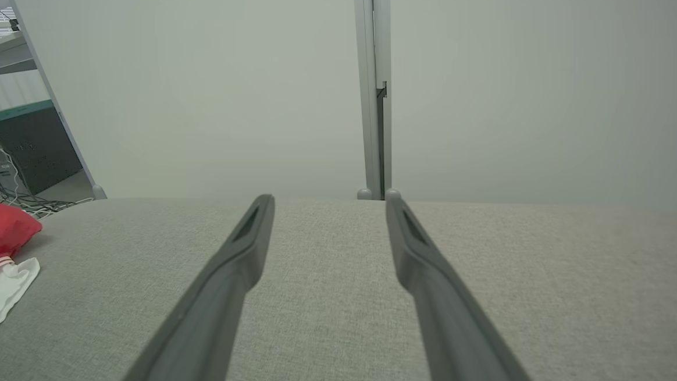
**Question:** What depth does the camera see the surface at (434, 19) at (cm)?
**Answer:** 53.2

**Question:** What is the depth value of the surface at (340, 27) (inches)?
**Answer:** 22.7

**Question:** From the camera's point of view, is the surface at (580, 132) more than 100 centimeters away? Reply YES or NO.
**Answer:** NO

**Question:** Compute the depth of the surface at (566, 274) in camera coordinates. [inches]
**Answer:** 10.2

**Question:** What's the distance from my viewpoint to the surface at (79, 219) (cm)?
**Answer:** 47.6

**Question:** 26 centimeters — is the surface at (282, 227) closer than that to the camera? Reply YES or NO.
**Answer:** NO

